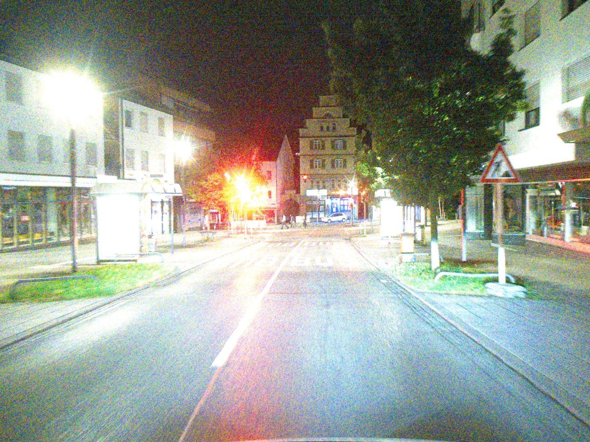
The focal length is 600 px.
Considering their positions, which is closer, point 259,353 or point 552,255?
point 259,353

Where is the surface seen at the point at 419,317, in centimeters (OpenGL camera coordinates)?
(193, -143, -916)

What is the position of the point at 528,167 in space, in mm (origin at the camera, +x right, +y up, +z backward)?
(7359, 1616, -18419)

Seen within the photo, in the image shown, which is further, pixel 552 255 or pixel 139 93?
pixel 139 93

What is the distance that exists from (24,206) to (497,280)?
82.3ft

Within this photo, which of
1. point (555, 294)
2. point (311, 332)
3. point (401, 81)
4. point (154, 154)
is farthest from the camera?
point (154, 154)

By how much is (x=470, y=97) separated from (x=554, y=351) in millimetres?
7727

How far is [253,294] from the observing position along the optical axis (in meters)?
12.5

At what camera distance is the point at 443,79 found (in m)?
13.7

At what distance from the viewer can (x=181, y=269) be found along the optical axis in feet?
59.9

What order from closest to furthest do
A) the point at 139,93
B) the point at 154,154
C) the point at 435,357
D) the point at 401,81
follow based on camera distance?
the point at 435,357 < the point at 401,81 < the point at 154,154 < the point at 139,93

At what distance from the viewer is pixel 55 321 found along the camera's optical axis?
9.54 metres

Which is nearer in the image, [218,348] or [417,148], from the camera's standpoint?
[218,348]

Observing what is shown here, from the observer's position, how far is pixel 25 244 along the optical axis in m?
28.0

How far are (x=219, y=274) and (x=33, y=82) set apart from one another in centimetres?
2250

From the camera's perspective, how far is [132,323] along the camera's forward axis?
30.7ft

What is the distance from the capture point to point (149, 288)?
14436mm

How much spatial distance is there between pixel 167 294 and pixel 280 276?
12.8 feet

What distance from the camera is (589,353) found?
252 inches

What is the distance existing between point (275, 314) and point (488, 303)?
141 inches

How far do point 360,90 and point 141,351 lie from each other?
944 centimetres

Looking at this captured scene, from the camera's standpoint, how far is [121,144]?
144ft

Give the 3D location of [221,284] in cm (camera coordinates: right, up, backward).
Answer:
(-177, -148, -1456)
